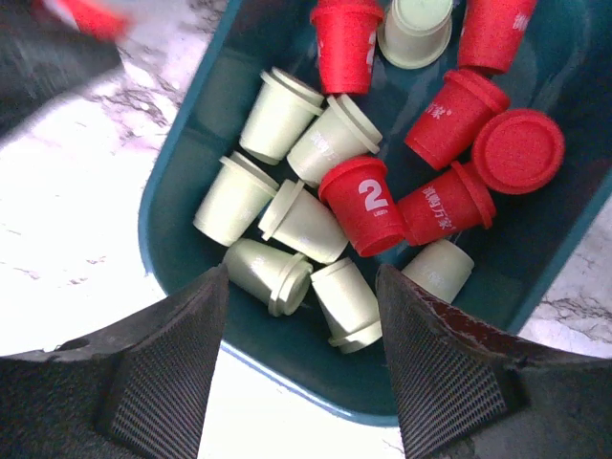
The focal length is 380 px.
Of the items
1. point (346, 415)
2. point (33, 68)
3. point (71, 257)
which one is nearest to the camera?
point (33, 68)

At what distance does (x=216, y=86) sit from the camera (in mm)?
164

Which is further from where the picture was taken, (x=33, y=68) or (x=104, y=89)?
(x=104, y=89)

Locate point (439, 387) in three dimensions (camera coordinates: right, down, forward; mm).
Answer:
(28, 33, 79)

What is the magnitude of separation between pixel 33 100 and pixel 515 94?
21.5 cm

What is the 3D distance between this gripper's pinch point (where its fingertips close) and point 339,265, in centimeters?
5.0

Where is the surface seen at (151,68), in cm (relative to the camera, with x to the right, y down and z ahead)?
(-9.5, -9.9, 22.6)

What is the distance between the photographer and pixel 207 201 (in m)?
0.194

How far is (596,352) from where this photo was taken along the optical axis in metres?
0.205

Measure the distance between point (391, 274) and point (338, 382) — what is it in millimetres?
71

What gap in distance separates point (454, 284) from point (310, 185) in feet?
0.289

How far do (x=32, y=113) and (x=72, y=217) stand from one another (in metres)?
0.132

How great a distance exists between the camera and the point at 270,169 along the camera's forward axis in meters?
0.212

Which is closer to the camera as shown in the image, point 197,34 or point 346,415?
point 346,415

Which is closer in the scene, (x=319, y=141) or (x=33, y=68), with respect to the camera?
(x=33, y=68)

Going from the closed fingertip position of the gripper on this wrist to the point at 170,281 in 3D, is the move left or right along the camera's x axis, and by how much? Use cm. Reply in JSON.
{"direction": "left", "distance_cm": 5.7}

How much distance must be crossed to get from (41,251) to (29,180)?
0.158 feet

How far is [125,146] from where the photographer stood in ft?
0.765

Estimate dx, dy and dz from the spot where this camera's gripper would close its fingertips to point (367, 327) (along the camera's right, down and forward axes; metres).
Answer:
(0.035, 0.029, 0.035)

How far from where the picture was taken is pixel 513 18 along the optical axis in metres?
0.167

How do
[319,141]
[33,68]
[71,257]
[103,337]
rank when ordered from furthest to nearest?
[71,257]
[319,141]
[33,68]
[103,337]

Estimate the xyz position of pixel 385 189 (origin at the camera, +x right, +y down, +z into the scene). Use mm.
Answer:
(37, -20, 181)

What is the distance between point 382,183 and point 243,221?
7.3 cm

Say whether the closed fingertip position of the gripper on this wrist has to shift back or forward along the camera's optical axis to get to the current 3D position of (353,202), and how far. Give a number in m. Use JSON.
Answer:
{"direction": "forward", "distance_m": 0.028}

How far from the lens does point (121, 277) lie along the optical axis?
0.794 ft

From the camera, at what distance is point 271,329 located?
0.190 m

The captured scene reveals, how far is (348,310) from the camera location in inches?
7.44
